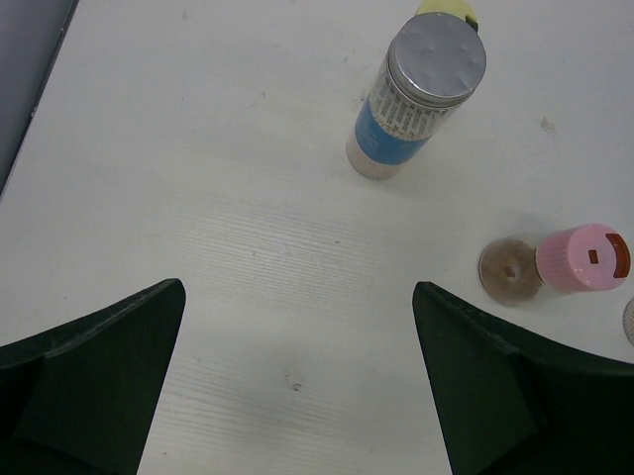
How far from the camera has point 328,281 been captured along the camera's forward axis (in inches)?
13.57

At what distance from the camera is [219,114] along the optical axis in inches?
14.24

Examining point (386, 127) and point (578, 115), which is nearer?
point (386, 127)

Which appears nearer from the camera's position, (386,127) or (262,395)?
(386,127)

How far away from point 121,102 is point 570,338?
0.471 m

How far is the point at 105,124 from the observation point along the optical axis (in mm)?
351

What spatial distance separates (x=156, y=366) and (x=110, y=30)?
0.374 metres

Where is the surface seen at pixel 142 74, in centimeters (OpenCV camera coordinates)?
(-16.1, -16.0, 36.2)

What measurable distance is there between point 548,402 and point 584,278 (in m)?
0.236

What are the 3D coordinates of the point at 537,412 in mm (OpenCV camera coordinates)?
(40, 30, 69)

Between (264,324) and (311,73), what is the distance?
0.797ft

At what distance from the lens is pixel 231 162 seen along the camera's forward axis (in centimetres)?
35.5

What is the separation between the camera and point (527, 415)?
0.072 meters

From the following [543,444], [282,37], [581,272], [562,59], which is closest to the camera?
[543,444]

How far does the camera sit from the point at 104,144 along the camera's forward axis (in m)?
0.348

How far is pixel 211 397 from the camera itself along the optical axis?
32.0 cm

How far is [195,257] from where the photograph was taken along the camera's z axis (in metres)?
0.338

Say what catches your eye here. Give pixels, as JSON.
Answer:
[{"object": "yellow-green-capped bottle", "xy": [448, 9]}]
